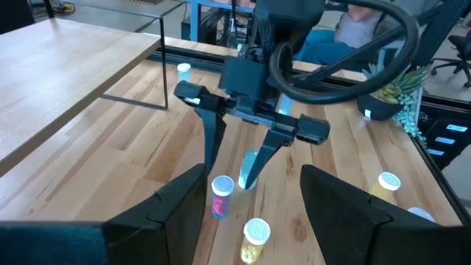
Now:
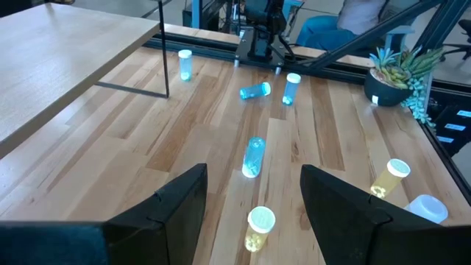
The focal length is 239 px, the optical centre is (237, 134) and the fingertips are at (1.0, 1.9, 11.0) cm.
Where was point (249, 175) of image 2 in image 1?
[245, 187]
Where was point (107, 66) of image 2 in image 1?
[109, 81]
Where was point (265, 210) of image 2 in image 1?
[260, 222]
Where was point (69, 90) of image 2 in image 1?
[73, 106]
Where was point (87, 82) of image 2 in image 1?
[90, 98]
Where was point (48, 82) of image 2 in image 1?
[53, 97]
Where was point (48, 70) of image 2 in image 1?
[53, 85]
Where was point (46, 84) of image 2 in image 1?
[51, 99]
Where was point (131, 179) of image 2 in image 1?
[129, 190]
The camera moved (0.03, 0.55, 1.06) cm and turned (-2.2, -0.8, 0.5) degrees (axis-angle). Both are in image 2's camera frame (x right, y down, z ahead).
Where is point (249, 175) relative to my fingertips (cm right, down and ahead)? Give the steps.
Match in image 1: (245, 187)
Lens distortion: small
Corrected for the turn = (245, 187) rotated by (2.2, 0.8, -0.5) degrees = (249, 177)
Shift in y = 177 - 175 = 2 px, too small to triangulate
Depth ≈ 34.8 cm
Right of the camera ≈ 1.9 cm
Down from the camera ≈ 6.0 cm
From the fingertips = (right, down, depth) - fingertips = (1.9, 6.0, 34.8) - (1.0, 1.9, 11.0) = (0.9, 4.1, 23.8) cm
Would closing now pinch that exact spot? no
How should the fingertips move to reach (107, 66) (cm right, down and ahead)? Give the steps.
Match in image 1: (109, 81)
Lens distortion: small
Corrected for the turn = (109, 81) rotated by (2.2, 0.8, -0.5) degrees = (112, 73)
Shift in y = 73 - 66 = 7 px, too small to triangulate
Depth ≈ 27.3 cm
Right of the camera = (x - centre x) · depth / focal length = (107 - 237) · 27.3 / 239 = -14.8 cm
Down from the camera = (y - centre y) · depth / focal length = (66 - 134) · 27.3 / 239 = -7.8 cm
From the fingertips = (right, down, depth) - fingertips = (-14.8, -7.8, 27.3) - (1.0, 1.9, 11.0) = (-15.8, -9.7, 16.3) cm
Would closing now pinch that exact spot? no
